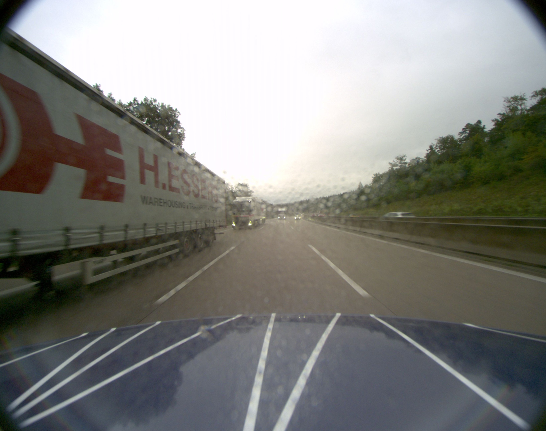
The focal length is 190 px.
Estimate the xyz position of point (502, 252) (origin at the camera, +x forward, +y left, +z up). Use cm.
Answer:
(574, -683, -105)

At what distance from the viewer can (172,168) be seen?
20.7ft

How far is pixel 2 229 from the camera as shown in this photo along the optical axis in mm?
2334

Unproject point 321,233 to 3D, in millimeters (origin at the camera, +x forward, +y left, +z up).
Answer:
(16463, -4035, -1329)

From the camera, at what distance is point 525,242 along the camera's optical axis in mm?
5226

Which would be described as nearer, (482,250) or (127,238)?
(127,238)

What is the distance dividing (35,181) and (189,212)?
4.87m

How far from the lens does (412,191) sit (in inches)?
2016

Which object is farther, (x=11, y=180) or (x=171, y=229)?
(x=171, y=229)

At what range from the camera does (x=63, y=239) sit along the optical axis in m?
2.99

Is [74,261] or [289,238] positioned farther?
[289,238]

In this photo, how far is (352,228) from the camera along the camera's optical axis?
57.7ft

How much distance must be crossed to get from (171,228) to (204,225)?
2.73 m

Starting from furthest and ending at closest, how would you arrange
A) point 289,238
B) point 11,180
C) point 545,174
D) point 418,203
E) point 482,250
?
1. point 418,203
2. point 545,174
3. point 289,238
4. point 482,250
5. point 11,180

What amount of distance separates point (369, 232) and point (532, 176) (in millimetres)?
34209

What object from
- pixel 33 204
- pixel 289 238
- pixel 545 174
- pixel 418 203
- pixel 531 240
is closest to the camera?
pixel 33 204

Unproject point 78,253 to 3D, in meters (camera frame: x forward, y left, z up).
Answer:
(3.22, 3.28, -0.60)

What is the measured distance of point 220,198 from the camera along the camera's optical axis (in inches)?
456

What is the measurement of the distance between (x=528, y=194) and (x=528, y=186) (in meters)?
2.81

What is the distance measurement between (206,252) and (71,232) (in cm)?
608

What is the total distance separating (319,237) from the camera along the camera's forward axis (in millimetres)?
13848

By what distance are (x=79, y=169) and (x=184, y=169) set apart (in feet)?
13.0

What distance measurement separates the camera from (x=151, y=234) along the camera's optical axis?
513cm
